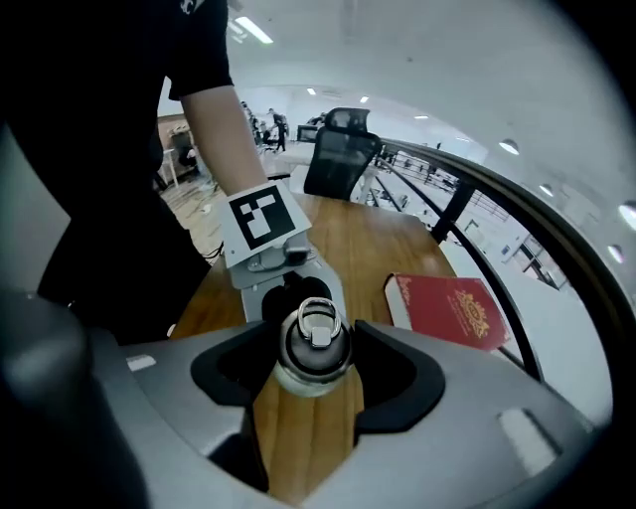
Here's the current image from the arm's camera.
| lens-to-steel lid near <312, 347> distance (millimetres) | 79 |
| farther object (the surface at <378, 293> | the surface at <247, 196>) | surface at <378, 293> |
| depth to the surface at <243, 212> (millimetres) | 130 |
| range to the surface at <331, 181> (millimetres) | 951 |
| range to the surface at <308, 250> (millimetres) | 153 |
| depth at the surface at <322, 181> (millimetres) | 983 |
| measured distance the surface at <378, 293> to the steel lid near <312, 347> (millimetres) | 225 |
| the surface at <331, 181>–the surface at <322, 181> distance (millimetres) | 69 |
